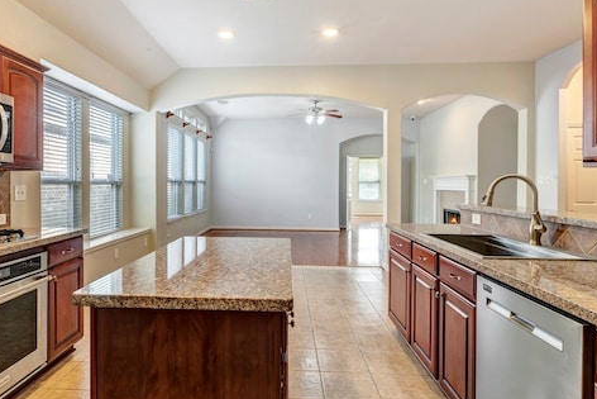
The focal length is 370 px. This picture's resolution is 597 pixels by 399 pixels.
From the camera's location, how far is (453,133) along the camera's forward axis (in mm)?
7824

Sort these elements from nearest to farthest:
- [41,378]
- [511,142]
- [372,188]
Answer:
[41,378] → [511,142] → [372,188]

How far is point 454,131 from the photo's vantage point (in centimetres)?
777

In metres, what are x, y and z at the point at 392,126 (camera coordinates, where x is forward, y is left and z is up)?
(5.26, -1.28, 1.03)

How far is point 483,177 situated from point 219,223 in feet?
19.9

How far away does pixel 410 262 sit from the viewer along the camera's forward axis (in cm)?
278

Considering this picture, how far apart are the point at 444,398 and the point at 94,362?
6.74ft

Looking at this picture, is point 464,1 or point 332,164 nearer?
point 464,1

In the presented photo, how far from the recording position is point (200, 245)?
2158 mm

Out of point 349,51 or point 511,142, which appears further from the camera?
point 511,142

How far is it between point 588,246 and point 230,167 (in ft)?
27.1

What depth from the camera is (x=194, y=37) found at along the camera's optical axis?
3960mm

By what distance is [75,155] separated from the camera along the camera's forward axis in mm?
3621

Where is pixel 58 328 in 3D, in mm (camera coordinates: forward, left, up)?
(2338, 1610, -864)

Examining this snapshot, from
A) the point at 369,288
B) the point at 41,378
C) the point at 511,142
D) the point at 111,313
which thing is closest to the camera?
the point at 111,313

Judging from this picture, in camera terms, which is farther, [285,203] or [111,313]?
[285,203]

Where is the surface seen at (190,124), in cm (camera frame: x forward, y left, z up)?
(719, 220, 151)

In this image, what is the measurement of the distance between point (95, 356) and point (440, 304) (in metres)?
1.84

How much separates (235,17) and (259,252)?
8.71 feet

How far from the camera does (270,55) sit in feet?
15.3

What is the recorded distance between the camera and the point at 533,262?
1.83 meters

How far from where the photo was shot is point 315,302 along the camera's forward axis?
402 centimetres

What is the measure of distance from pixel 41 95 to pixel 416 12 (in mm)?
3392
